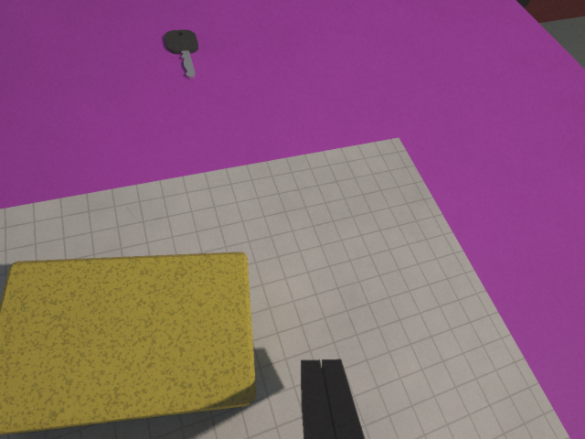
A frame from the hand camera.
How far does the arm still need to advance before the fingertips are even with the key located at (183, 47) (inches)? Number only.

5.8

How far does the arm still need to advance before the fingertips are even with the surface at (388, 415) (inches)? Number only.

0.8

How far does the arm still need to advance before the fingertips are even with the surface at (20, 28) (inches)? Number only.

5.4

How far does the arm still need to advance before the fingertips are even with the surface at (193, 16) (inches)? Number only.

6.9

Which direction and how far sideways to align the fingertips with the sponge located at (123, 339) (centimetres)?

left 8.0

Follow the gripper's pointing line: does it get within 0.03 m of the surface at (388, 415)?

No

